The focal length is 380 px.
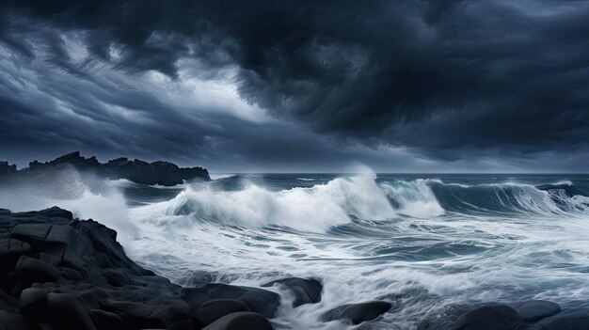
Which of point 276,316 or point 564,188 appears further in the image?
point 564,188

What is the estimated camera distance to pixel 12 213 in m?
9.02

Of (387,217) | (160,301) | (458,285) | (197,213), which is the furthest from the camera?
(387,217)

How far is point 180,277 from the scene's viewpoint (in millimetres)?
7680

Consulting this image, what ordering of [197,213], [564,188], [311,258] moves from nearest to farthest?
[311,258] → [197,213] → [564,188]

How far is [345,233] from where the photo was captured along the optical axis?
48.3 feet

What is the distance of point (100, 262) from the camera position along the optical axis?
6570 mm

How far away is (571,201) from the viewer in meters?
25.9

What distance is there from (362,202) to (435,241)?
9.62m

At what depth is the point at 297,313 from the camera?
5941mm

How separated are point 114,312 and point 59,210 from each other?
647 centimetres

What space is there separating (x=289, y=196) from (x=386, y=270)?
1131 centimetres

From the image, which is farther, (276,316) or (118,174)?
(118,174)

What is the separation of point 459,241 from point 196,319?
9.28m

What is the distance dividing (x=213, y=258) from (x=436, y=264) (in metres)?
5.31

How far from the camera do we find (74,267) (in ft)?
18.1

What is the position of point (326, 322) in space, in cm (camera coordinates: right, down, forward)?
(48, 231, 555)

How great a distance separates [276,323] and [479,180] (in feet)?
262

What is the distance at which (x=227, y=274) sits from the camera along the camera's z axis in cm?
789

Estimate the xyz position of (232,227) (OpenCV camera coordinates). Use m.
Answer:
(-2.38, 2.44, 14.55)

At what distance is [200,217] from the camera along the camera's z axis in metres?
15.0

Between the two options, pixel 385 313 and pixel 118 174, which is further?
pixel 118 174

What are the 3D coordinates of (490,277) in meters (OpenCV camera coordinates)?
(3.52, 2.03, 6.76)
